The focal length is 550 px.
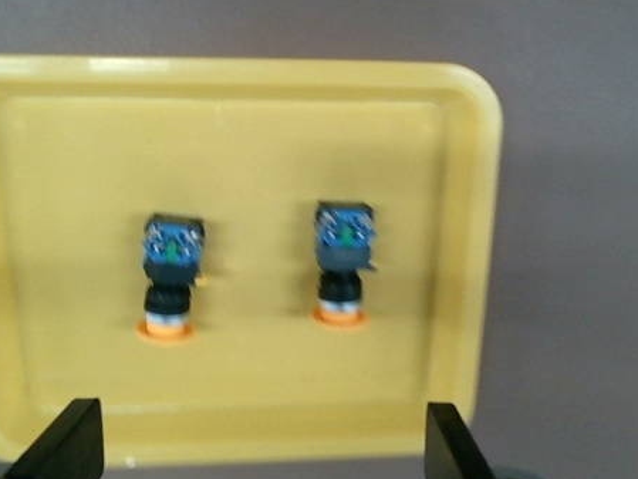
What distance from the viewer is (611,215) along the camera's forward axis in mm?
388

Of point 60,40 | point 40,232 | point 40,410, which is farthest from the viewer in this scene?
point 40,410

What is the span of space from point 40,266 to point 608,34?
1.317 feet

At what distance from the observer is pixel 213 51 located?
332mm

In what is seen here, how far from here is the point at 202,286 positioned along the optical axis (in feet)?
1.22

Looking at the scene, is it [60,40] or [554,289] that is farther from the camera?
[554,289]

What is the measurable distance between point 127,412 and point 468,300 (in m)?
0.25

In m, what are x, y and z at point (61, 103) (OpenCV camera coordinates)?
(-0.159, -0.084, 0.331)

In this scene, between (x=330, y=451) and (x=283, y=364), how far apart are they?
68 millimetres

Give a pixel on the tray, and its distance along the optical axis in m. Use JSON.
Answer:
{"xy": [63, 240], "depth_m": 0.354}

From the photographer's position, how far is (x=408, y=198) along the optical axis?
37.0 centimetres

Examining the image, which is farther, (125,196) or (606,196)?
(606,196)

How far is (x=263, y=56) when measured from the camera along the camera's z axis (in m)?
0.34

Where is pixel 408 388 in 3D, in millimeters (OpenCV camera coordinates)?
(66, 109, 411)

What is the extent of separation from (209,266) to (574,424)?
30.4 centimetres

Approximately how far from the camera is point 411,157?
36.3 centimetres

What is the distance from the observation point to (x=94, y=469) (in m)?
0.15

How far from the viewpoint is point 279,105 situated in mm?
345
